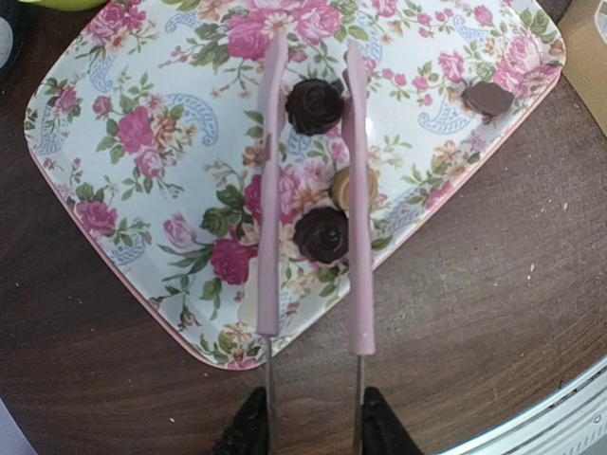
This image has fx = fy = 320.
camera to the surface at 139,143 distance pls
Roughly 15.3 centimetres from the viewpoint.
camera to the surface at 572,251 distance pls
Roughly 17.7 centimetres from the viewpoint.
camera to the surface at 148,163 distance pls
Roughly 15.5 centimetres from the viewpoint.
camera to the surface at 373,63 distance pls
Roughly 15.1 centimetres from the viewpoint.
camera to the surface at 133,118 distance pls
Roughly 15.1 centimetres from the viewpoint.
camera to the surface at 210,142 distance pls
Roughly 15.5 centimetres from the viewpoint.
